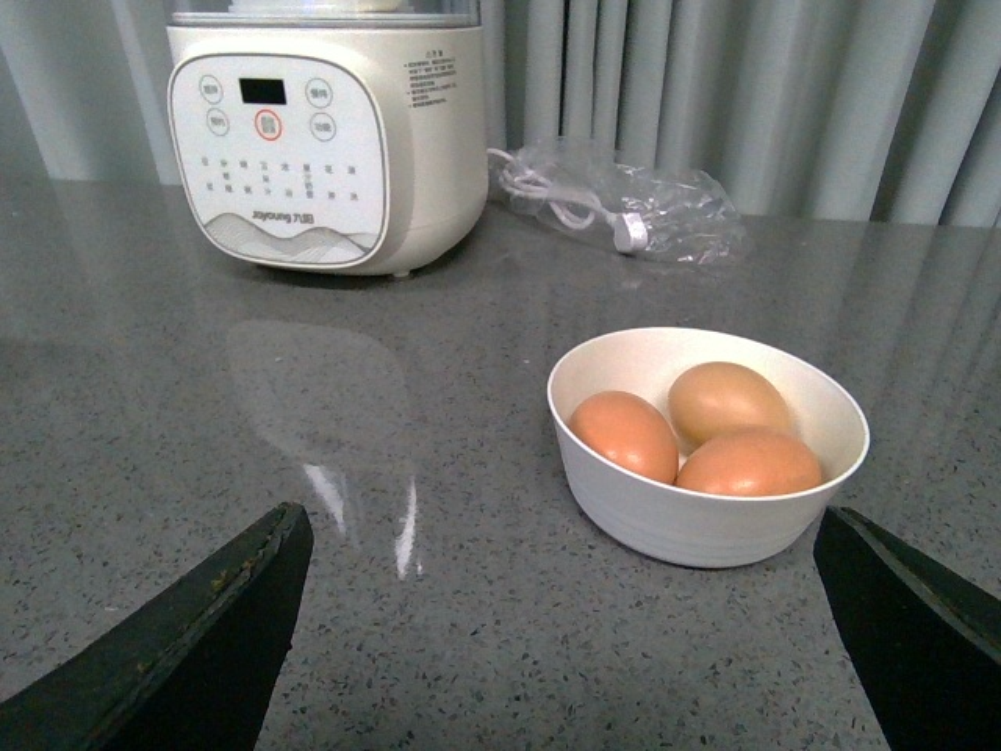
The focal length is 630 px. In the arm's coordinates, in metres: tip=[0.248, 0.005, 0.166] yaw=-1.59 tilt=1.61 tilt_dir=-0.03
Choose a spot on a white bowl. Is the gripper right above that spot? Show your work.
White bowl: at (688, 529)
Where the gripper would land: below the picture
Offset right in the picture ≈ 0.052 m
Offset up in the picture ≈ 0.082 m
Picture right, in the arm's axes = (cos(yaw), sin(yaw)) = (cos(-1.59), sin(-1.59)) = (-0.019, -1.000)
Picture up, in the arm's axes = (-sin(yaw), cos(yaw)) = (1.000, -0.019)
Move = offset right · picture right + offset up · picture up = 0.052 · (-0.019, -1.000) + 0.082 · (1.000, -0.019) = (0.081, -0.054) m
Target = tip + move = (0.248, 0.005) + (0.081, -0.054) = (0.329, -0.049) m
Length of the move = √(0.081² + (-0.054)²) = 0.097 m
Lined up (within 0.02 m)? 0.097 ≥ 0.02, so no
